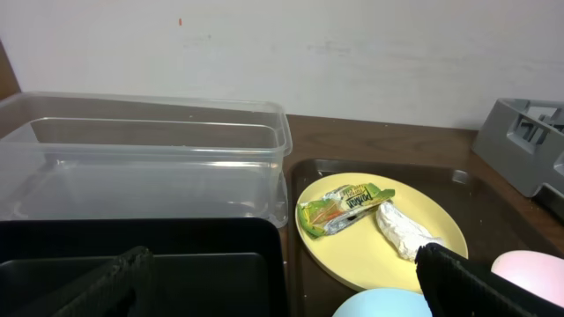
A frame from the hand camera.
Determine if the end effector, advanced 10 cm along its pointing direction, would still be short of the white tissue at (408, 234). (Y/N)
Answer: Y
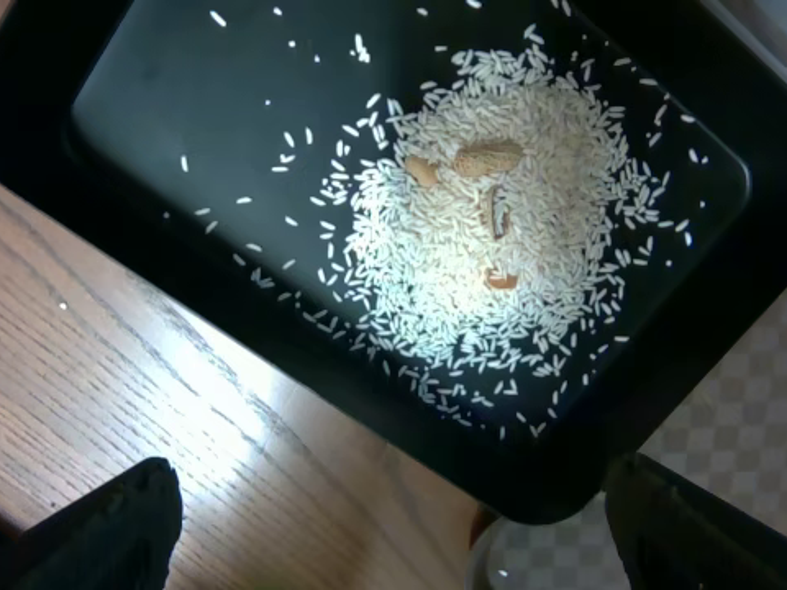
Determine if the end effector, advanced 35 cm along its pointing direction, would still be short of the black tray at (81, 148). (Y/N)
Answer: N
